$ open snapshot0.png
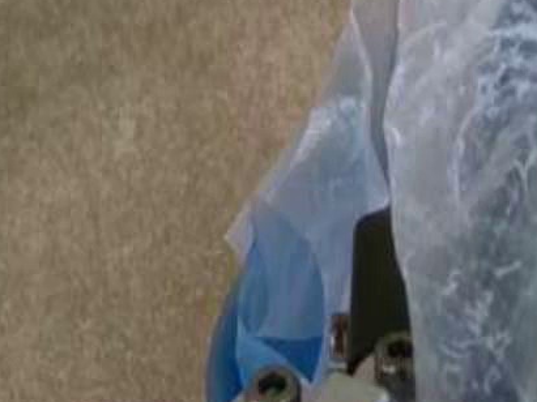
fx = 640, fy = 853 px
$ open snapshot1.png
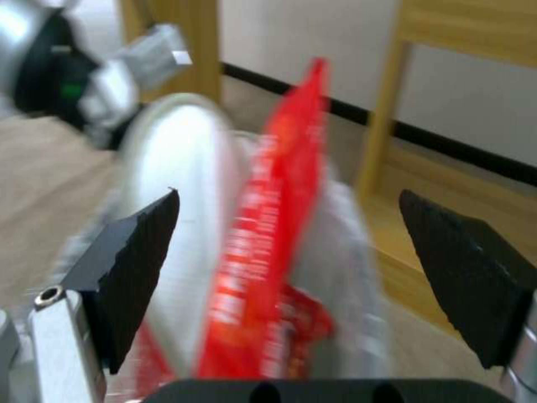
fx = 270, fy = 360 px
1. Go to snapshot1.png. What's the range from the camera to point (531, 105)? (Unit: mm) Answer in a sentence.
Relative to the camera, point (531, 105) sits at a depth of 811 mm.
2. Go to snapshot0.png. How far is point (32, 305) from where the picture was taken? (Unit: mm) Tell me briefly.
The range from the camera to point (32, 305) is 413 mm.
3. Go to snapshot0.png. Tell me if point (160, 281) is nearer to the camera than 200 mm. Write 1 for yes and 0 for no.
0
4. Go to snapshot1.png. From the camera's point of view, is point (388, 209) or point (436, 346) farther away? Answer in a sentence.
Checking point (436, 346) against point (388, 209), the farther from the camera turns out to be point (388, 209).
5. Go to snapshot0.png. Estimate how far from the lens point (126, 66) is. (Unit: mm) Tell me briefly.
Point (126, 66) sits 463 mm from the camera.
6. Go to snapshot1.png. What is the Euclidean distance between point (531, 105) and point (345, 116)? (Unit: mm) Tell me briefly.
Point (531, 105) and point (345, 116) sit about 575 mm from each other.
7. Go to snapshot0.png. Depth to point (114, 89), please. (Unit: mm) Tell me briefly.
The depth of point (114, 89) is 458 mm.
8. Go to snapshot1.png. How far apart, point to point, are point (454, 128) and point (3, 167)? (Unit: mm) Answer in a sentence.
Taking depth into account, point (454, 128) and point (3, 167) are 1534 mm apart.
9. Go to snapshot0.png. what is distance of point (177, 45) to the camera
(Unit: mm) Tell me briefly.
The distance between the lens and point (177, 45) is 467 mm.
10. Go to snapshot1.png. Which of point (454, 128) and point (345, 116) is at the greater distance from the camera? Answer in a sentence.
Comparing point (345, 116) and point (454, 128), the more distant object is point (345, 116).
